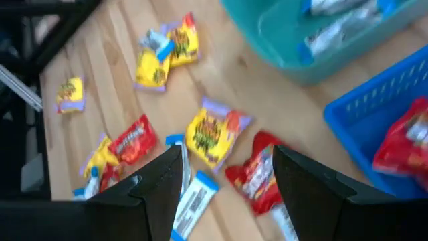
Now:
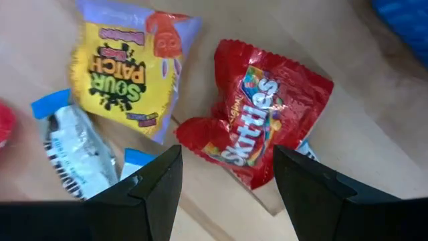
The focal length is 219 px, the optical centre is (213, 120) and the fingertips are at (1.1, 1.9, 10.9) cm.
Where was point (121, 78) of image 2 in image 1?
[208, 135]
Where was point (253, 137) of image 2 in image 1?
[259, 182]
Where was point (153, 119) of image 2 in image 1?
[216, 159]
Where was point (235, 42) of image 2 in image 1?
[266, 131]
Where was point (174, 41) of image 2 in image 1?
[236, 124]
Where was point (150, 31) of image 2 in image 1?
[227, 117]
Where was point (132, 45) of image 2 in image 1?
[218, 121]
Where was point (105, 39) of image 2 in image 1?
[207, 116]
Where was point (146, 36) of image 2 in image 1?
[225, 119]
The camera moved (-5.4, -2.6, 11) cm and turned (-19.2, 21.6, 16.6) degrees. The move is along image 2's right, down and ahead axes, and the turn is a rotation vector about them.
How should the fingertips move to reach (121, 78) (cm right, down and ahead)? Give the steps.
In image 1: (208, 135)
Lens distortion: small
Without the rotation = (208, 135) rotated by (19.2, -21.6, -16.6) degrees = (113, 73)
Disparity in x = 113 - 121 = -8 px, too small to triangulate
Depth ≈ 13.0 cm
Right of the camera = (x - centre x) × depth / focal length = (121 - 213) × 13.0 / 219 = -5.5 cm
Down from the camera = (y - centre y) × depth / focal length = (78 - 120) × 13.0 / 219 = -2.5 cm
Offset = (right, down, depth) - fingertips = (-5.5, -2.5, 13.0) - (1.1, 1.9, 10.9) = (-6.6, -4.4, 2.1) cm
Between the fingers? no
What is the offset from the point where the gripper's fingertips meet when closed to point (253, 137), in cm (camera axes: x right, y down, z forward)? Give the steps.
In image 1: (259, 182)
Lens distortion: small
Without the rotation = (259, 182) rotated by (19.2, -21.6, -16.6) degrees = (180, 104)
Disparity in x = 180 - 253 = -73 px
Pixels from centre = 180 - 213 = -33 px
Depth = (focal length × move right - pixels from centre × move ahead) / disparity = (219 × (-5.4) - (-33) × 11) / (-73) = (-1182.6 - (-363)) / (-73) = -819.6 / (-73) = 11.2 cm
Right of the camera = (x - centre x) × depth / focal length = (253 - 213) × 11.2 / 219 = 2.0 cm
Down from the camera = (y - centre y) × depth / focal length = (137 - 120) × 11.2 / 219 = 0.9 cm
Offset = (right, down, depth) - fingertips = (2.0, 0.9, 11.2) - (1.1, 1.9, 10.9) = (0.9, -1.0, 0.3) cm
Between the fingers? maybe
